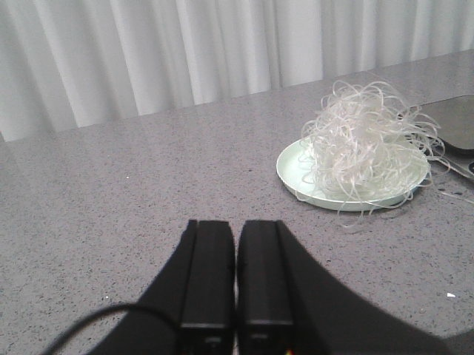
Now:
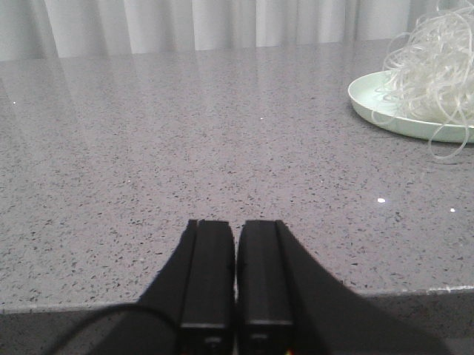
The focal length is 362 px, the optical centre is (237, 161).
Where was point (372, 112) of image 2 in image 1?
[295, 191]
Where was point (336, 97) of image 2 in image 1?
[268, 167]
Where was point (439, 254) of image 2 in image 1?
hidden
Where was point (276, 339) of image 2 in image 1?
on the gripper
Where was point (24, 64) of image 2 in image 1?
out of view
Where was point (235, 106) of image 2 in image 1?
[186, 188]
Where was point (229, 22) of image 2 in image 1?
[167, 86]
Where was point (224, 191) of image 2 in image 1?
hidden
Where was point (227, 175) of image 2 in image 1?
hidden
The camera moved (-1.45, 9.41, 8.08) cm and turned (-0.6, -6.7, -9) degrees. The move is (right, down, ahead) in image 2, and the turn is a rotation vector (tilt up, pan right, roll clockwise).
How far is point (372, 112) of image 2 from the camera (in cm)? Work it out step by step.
Match in image 1: (295, 191)
Lens distortion: small
Without the rotation = (295, 191) rotated by (0.6, 6.7, 9) degrees = (334, 200)
Disparity in y = 200 − 112 = 88 px
Pixels from centre = 200 − 161 = 39 px
Depth = (focal length × move down − pixels from centre × move ahead) ÷ disparity = (362 × 9.41 − 39 × 8.08) ÷ 88 = (3406.42 − 315.12) ÷ 88 = 3091.3 ÷ 88 = 35.1 cm
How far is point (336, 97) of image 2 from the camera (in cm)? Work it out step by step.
Match in image 1: (268, 167)
Lens distortion: small
Without the rotation = (268, 167) rotated by (0.6, 6.7, 9) degrees = (310, 172)
Disparity in y = 172 − 97 = 75 px
Pixels from centre = 172 − 161 = 11 px
Depth = (focal length × move down − pixels from centre × move ahead) ÷ disparity = (362 × 9.41 − 11 × 8.08) ÷ 75 = (3406.42 − 88.88) ÷ 75 = 3317.54 ÷ 75 = 44.2 cm
